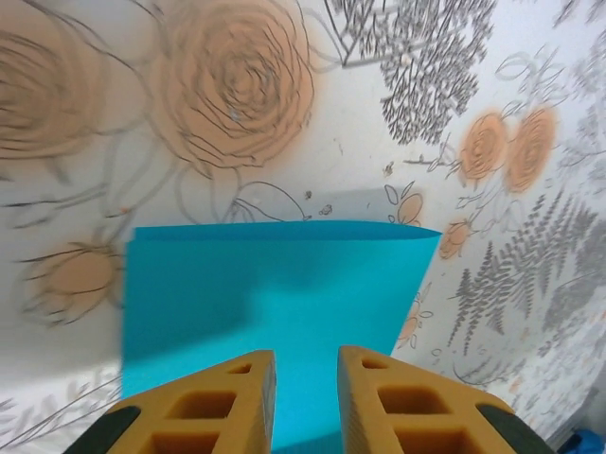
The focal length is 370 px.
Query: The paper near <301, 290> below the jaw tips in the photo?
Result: No.
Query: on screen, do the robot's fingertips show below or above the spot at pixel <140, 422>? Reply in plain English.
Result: In the photo, the robot's fingertips are above the spot at pixel <140, 422>.
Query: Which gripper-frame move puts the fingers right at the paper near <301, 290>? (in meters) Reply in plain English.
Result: Seen from the gripper's frame, the fingertips reach the paper near <301, 290> by moving 0.001 m to the left, 0.006 m up and 0.023 m forward.
